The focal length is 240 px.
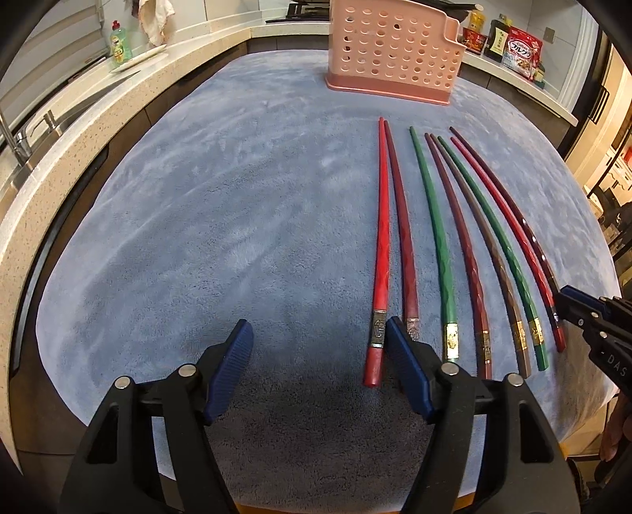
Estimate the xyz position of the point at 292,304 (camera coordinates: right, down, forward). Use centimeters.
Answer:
(-1.3, 2.5, 12.6)

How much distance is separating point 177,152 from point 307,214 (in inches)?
6.05

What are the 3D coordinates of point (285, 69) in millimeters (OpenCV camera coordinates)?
(-52, -308, 312)

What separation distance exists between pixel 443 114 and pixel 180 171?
32.1 cm

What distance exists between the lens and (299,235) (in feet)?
0.481

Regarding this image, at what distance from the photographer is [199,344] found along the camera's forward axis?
0.368ft

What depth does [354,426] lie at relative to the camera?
0.095 m

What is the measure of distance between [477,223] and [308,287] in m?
0.139

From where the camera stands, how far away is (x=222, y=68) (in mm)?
343

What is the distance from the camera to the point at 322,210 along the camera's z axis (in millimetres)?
157

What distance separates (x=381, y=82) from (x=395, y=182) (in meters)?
0.188

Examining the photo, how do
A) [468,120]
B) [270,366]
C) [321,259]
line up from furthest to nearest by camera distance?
[468,120] > [321,259] > [270,366]

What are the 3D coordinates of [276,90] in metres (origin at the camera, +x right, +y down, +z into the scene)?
(-0.052, -0.213, 0.258)

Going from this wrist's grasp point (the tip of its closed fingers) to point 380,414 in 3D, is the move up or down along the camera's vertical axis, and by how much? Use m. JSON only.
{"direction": "down", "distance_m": 0.042}

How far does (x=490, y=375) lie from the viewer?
10.2 centimetres

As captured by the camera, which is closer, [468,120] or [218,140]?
[218,140]

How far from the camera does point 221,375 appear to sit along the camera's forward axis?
7.6 centimetres

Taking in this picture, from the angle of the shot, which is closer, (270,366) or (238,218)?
(270,366)

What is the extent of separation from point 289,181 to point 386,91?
22.1 centimetres

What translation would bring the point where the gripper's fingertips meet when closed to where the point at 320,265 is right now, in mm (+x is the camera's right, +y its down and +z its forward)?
(2, -30, 7)

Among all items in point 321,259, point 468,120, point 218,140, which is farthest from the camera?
point 468,120

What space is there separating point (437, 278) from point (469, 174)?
13.0 centimetres

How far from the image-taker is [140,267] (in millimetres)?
131

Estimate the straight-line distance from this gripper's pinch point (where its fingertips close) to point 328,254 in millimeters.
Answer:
38

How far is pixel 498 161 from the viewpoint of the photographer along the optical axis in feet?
0.687

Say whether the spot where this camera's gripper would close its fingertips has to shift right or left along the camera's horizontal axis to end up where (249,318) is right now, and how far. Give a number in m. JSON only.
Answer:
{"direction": "left", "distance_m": 0.035}

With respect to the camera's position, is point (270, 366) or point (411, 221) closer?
point (270, 366)
